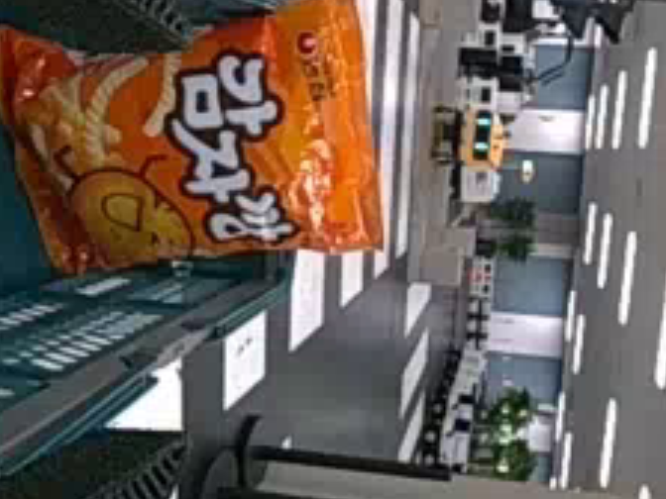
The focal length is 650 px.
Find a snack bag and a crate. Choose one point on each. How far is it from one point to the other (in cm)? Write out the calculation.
Snack bag: pixel (197, 149), depth: about 38.2 cm
Crate: pixel (40, 349), depth: about 31.3 cm
Difference across the image: about 11.9 cm
Depth difference = 38.2 - 31.3 = 6.9 cm
Total distance = sqrt(difference across the image^2 + depth difference^2) = sqrt(11.9^2 + 6.9^2) = 13.8 cm
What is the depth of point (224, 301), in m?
0.406
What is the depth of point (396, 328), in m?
6.256
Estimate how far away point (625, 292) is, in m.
8.445
